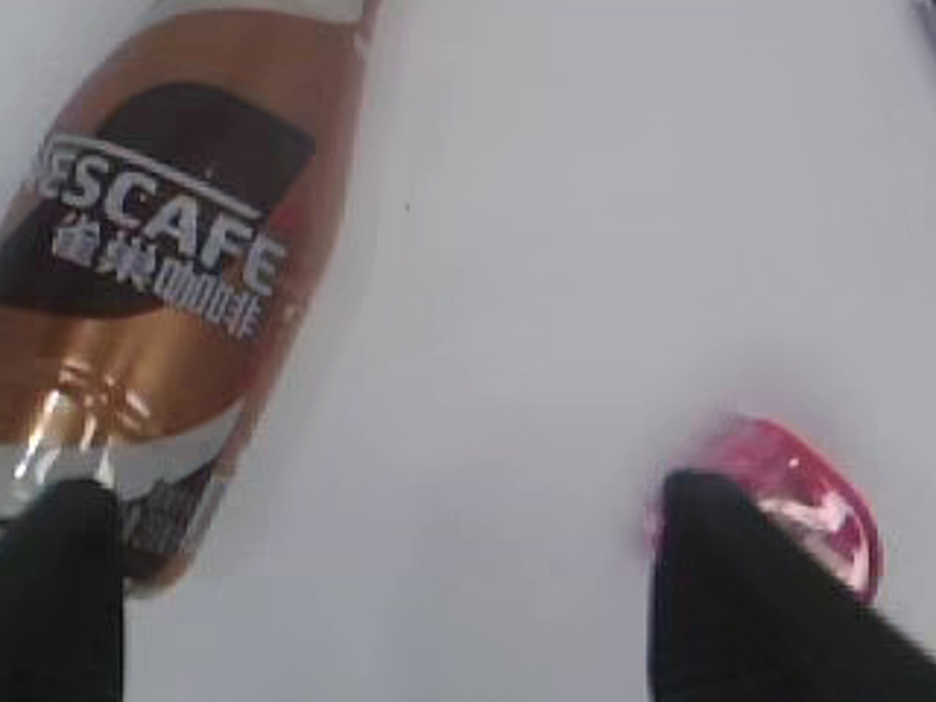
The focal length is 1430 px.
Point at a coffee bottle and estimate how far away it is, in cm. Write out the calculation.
Location: (118, 337)
Endpoints: (77, 91), (336, 221)
Size in pixels = √((336 - 77)² + (221 - 91)²) = 290 px
True size ≈ 5.2 cm
Depth = focal length × true size / size in pixels = 1430 × 5.2 / 290 = 25.6 cm
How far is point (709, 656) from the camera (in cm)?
10.2
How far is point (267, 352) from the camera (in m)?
0.254
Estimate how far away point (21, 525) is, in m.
0.107
